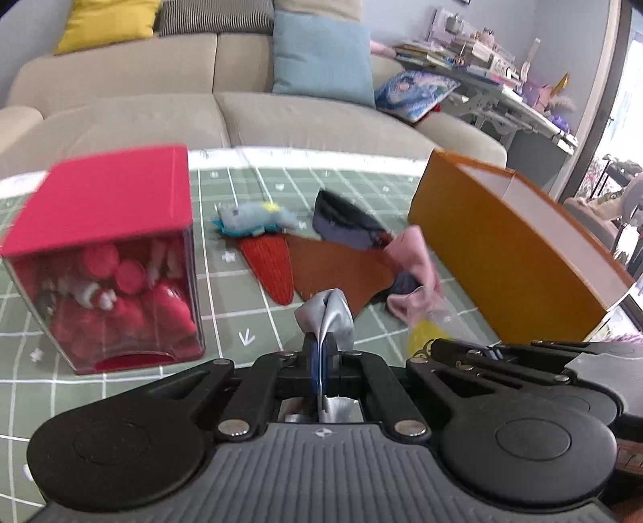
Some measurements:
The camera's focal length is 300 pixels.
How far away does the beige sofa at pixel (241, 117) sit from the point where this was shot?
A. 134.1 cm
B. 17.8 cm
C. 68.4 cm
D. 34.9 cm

C.

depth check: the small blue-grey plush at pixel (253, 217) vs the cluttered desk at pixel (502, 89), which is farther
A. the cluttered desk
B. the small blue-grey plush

A.

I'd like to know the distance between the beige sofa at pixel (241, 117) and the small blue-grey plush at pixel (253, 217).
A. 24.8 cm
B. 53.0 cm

B.

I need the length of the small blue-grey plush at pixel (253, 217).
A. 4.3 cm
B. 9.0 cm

B.

